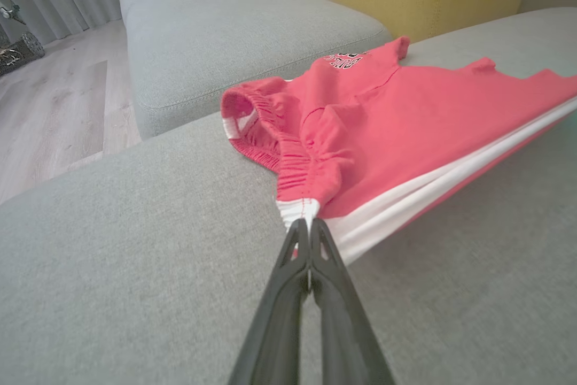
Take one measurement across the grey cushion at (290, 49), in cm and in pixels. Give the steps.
Actual size ≈ 56.8 cm
Endpoints: (130, 70), (390, 37)
Apparent size = √((390 - 130)² + (70 - 37)²) = 262 px
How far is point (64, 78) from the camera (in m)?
1.619
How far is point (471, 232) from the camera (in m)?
0.163
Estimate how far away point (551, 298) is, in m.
0.137
